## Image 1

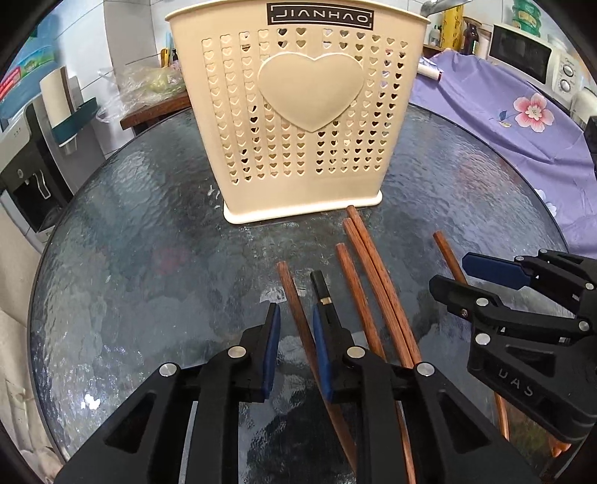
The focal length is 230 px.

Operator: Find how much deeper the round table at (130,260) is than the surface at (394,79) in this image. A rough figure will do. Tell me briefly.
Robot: Approximately 6 cm.
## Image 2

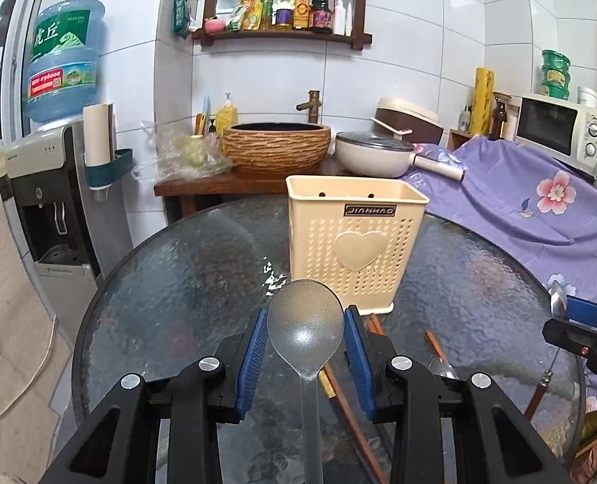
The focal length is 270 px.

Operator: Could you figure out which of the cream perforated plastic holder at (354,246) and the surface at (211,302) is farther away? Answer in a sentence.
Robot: The surface at (211,302) sits farther back.
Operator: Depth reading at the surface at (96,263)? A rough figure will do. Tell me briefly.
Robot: 67 cm from the camera.
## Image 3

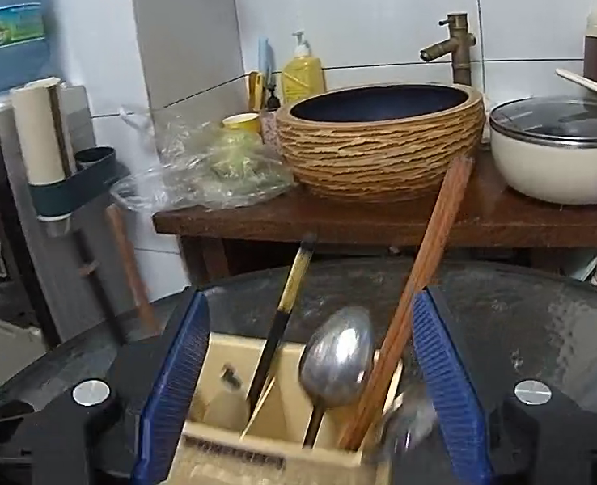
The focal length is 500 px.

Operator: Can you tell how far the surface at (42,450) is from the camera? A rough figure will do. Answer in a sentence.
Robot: I'd say 7 cm.
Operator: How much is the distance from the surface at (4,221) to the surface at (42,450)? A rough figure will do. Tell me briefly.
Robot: Around 85 cm.
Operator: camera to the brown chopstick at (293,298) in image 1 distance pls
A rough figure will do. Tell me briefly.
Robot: Depth: 14 cm.
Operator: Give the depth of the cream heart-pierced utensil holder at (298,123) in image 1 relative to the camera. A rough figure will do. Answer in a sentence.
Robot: It's 12 cm away.
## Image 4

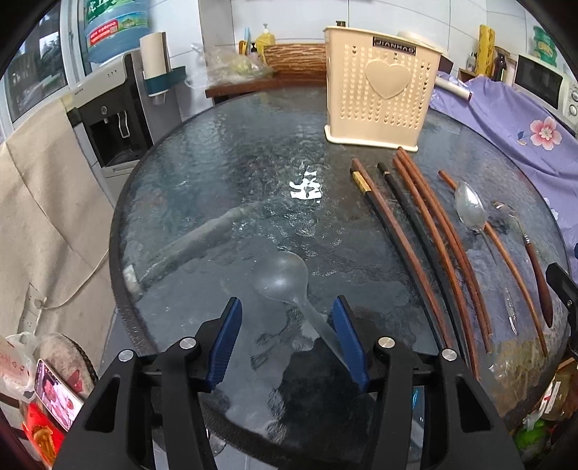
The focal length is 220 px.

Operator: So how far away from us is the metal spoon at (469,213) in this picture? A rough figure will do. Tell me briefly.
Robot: 16 cm.
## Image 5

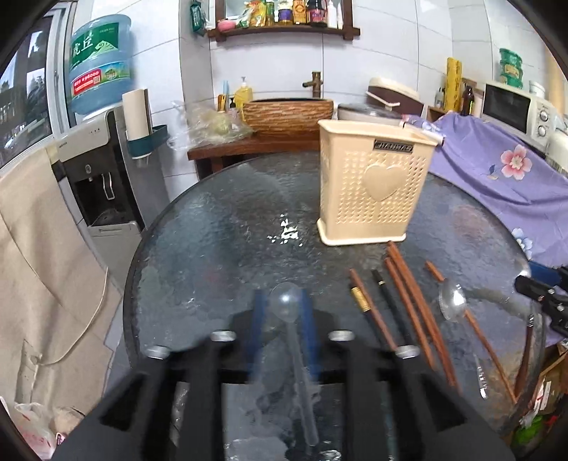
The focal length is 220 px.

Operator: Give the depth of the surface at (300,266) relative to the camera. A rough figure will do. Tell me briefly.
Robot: Close to 27 cm.
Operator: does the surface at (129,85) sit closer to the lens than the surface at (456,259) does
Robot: No
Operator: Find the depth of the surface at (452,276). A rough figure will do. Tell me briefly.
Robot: Looks like 24 cm.
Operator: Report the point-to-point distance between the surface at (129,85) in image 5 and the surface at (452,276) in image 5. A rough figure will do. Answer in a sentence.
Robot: That's roughly 107 cm.
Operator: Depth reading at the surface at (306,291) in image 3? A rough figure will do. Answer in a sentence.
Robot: It's about 62 cm away.
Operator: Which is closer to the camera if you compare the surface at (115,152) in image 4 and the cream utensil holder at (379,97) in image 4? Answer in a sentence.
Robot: The cream utensil holder at (379,97) in image 4 is closer.
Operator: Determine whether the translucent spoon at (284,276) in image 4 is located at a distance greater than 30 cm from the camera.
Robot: No
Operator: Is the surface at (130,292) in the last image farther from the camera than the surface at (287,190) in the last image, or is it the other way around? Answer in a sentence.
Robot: The farther one is the surface at (287,190) in the last image.
